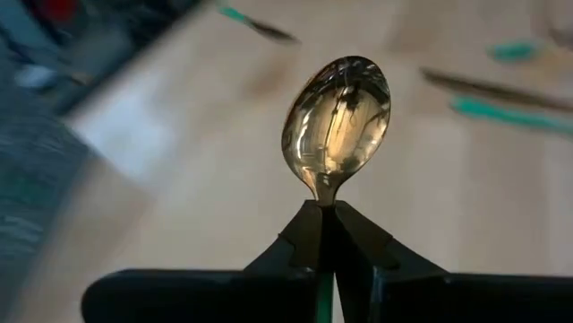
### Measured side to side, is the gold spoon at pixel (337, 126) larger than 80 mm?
No.

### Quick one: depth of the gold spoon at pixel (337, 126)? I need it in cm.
I'd say 10.6 cm.

